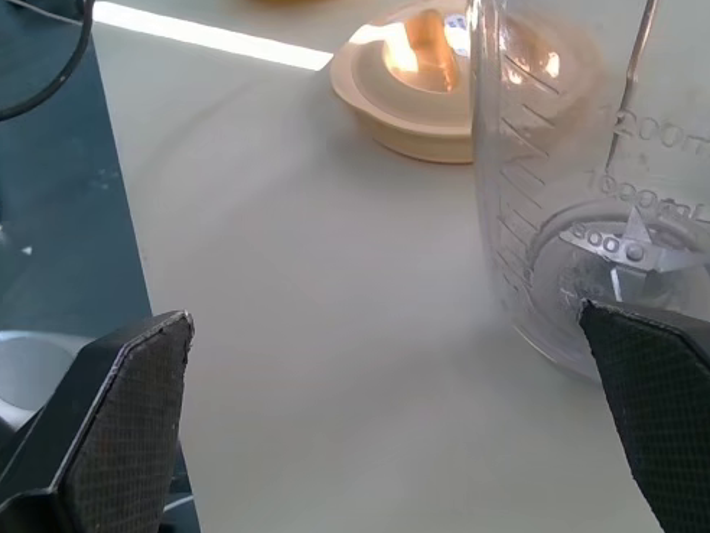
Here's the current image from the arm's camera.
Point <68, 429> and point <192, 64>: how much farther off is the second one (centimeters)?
31.7 cm
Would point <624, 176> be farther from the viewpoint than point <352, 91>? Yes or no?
No
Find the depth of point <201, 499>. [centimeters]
19.9 cm
